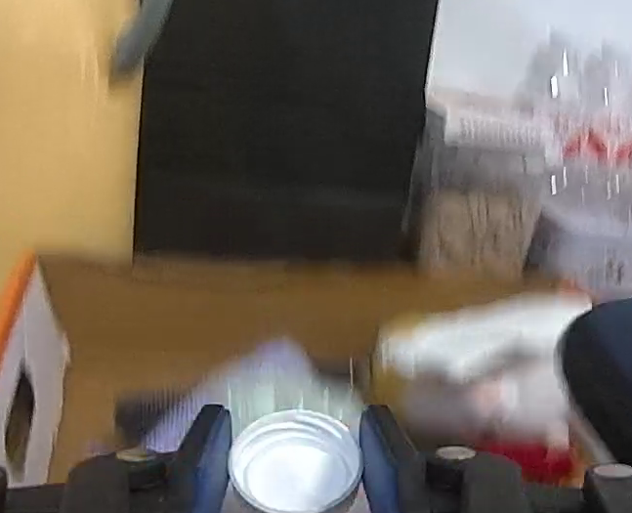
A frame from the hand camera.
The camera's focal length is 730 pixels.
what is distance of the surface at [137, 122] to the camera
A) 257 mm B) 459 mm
B
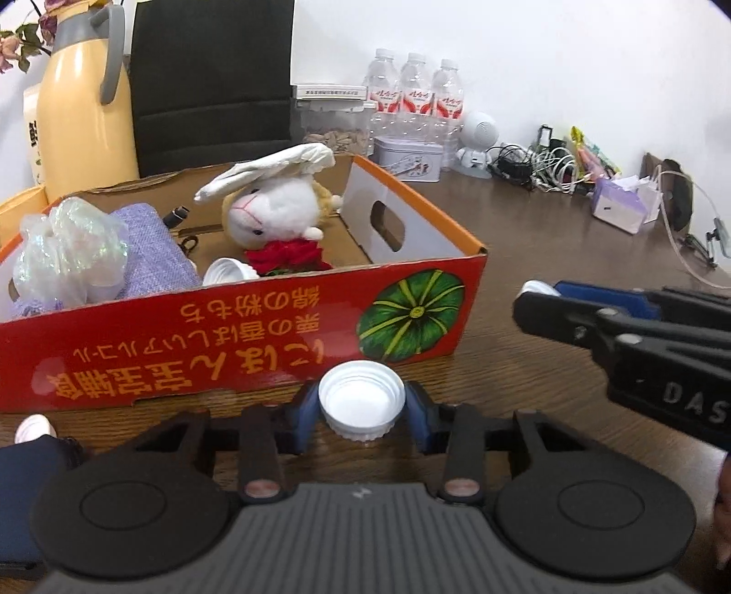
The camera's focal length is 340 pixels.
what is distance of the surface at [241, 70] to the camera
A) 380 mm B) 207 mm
A
